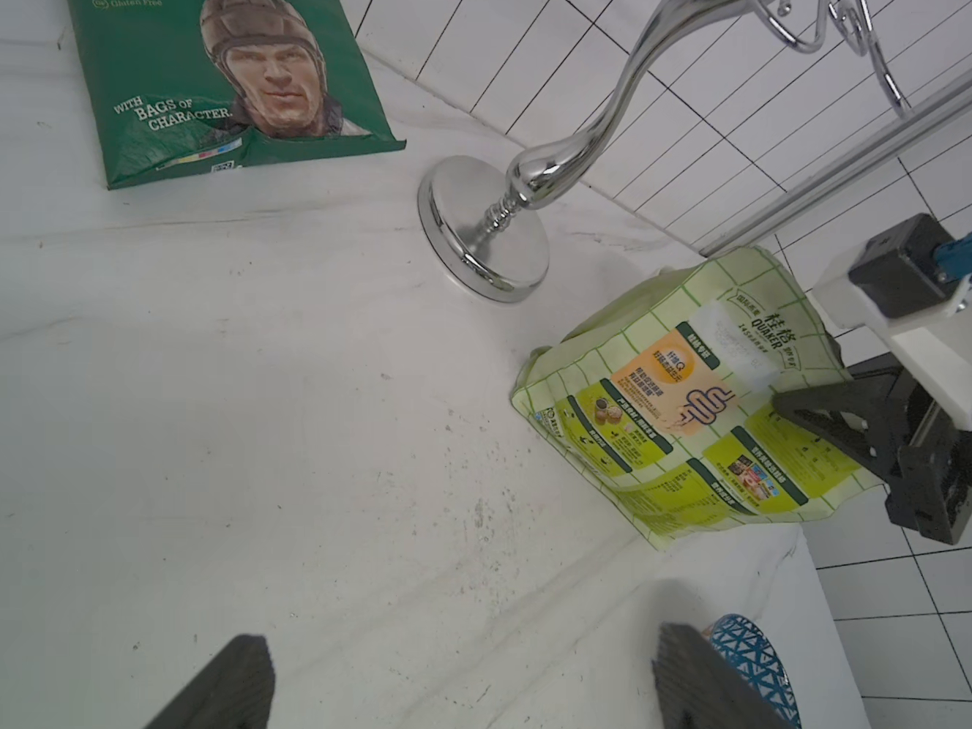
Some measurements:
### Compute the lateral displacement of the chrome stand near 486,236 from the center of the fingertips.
4.5 centimetres right.

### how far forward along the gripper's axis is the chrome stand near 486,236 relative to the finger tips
39.7 centimetres.

